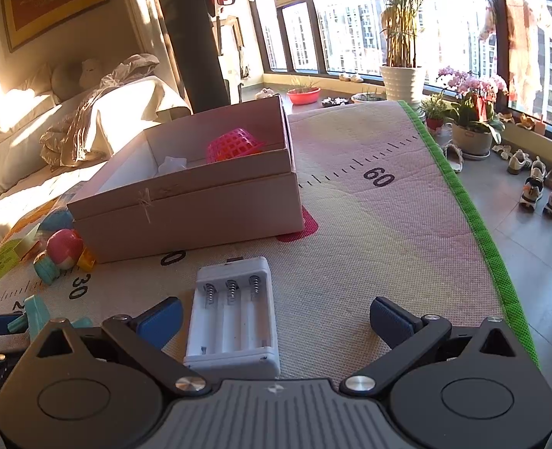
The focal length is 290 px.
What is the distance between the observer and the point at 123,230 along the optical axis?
21.4cm

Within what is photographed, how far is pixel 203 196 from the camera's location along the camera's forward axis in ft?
0.645

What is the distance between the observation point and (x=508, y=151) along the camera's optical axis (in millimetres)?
1254

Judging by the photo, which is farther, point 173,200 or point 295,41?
point 295,41

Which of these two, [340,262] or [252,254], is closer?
[340,262]

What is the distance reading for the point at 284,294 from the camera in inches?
6.86

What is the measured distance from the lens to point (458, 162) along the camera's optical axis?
1258 millimetres

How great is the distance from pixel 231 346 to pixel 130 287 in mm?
115

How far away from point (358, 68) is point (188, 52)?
1986 mm

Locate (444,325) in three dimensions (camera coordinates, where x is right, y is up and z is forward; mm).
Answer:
(53, -31, 74)

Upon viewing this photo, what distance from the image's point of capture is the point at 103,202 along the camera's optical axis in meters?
0.199

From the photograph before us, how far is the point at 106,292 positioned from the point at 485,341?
0.249 m

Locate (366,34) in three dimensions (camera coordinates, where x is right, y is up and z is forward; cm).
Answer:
(86.1, 182.3, 220.8)

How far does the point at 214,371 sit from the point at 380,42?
9.389ft

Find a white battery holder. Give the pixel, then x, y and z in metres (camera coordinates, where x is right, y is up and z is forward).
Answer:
[232, 317], at (-0.024, -0.052, 0.154)

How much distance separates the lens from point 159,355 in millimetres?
65

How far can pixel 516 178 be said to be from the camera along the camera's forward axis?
3.646 ft

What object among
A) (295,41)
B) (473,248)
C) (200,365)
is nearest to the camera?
(200,365)
